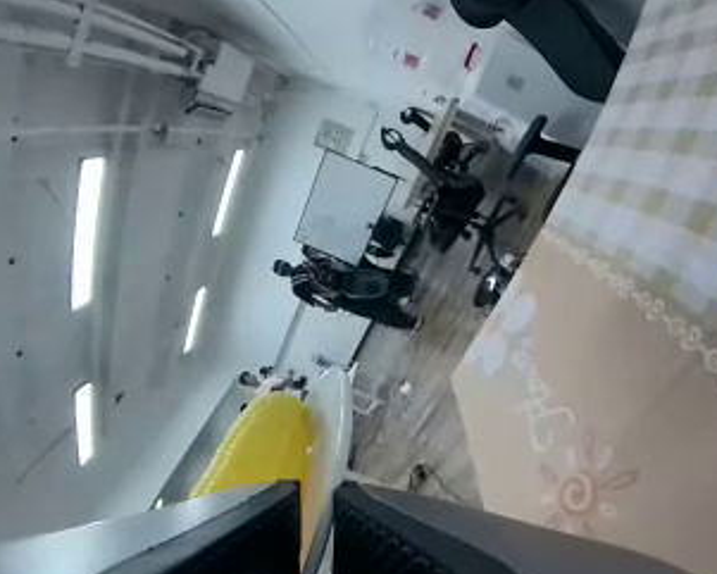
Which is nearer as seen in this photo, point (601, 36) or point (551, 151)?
point (601, 36)

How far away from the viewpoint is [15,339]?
2174 mm

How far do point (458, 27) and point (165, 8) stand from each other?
2262mm

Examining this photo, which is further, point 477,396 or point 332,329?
point 332,329

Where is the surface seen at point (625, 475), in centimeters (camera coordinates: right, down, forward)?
(20.0, 13.6, 21.6)

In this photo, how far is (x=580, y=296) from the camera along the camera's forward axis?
1.200ft

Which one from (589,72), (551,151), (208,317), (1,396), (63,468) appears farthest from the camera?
(208,317)

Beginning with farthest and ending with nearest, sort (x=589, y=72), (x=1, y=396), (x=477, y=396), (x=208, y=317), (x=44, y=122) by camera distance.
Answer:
(x=208, y=317) → (x=1, y=396) → (x=44, y=122) → (x=589, y=72) → (x=477, y=396)

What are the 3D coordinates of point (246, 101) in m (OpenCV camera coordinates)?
(-1.201, -2.065, 3.599)

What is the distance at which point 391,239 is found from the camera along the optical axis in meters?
4.513

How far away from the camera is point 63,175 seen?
213.6 cm

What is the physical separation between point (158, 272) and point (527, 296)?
4.217m

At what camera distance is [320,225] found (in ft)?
12.368

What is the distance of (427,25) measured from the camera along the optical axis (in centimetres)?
113.2

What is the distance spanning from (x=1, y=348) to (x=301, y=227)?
120.10 inches

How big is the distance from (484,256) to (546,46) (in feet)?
6.032

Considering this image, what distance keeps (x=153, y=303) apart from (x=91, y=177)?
2546 mm

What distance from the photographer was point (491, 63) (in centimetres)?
112.0

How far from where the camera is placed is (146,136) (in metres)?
2.770

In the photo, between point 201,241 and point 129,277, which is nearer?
point 129,277

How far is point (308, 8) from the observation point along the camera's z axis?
160.2 cm

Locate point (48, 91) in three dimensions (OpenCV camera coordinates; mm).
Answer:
(-2008, -1330, 1714)

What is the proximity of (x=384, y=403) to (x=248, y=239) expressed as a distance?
8.731ft
